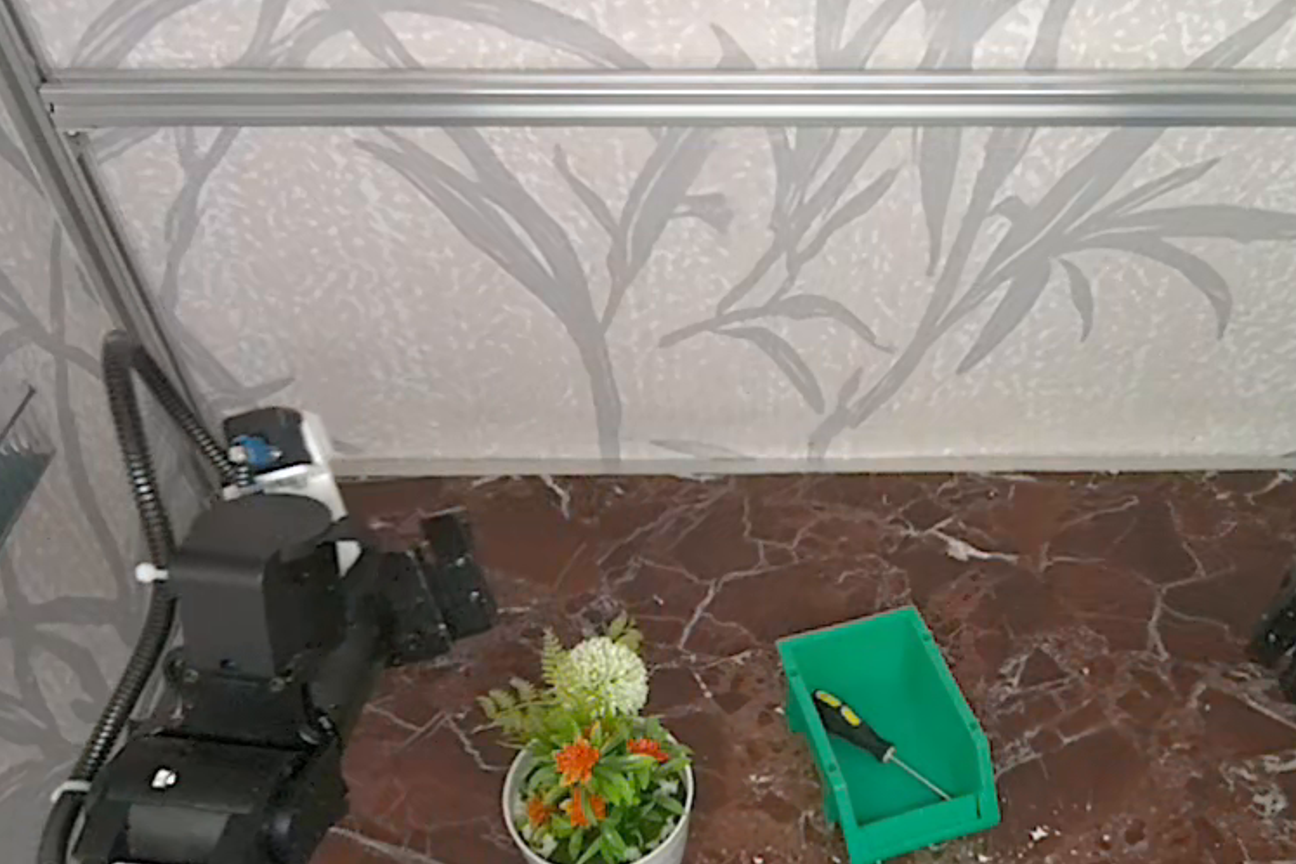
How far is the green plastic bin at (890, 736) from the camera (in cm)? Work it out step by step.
Physical size ≈ 20.0 cm
Endpoints: (834, 624), (946, 847)
Size in the image = √((946 − 834)² + (847 − 624)²) = 250 px
Focal length ≈ 1280 px
Distance from the camera = focal length × physical size ÷ size in the image = 1280 × 20.0 ÷ 250 = 102.4 cm
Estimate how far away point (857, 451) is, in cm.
126.6
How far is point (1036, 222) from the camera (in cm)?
108.3
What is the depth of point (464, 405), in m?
1.224
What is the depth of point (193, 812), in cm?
49.4
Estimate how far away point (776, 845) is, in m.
0.978
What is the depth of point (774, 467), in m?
1.266
